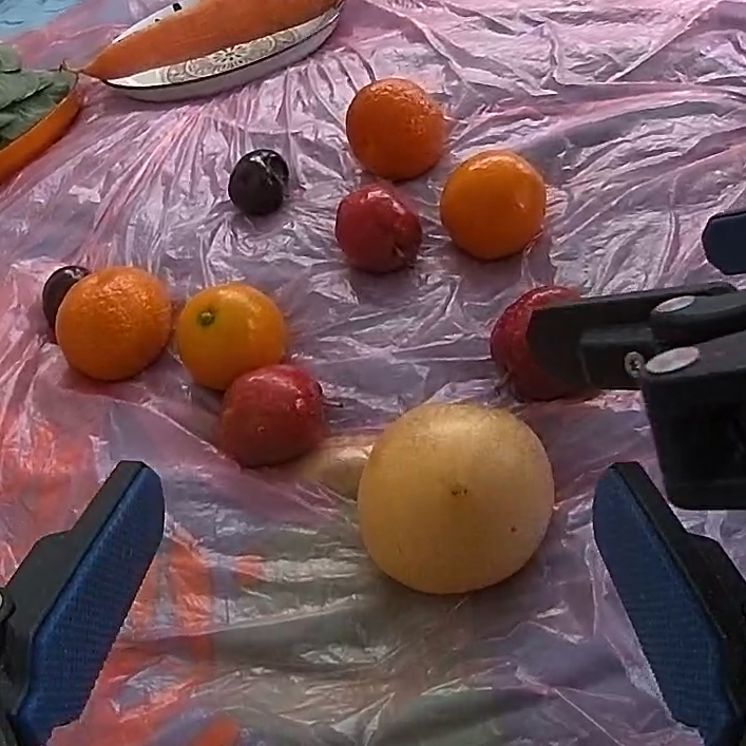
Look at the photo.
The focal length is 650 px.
Edge to edge, the large yellow grapefruit spans 5.0 centimetres.
Looking through the camera, the large yellow grapefruit is about 14.4 centimetres away.
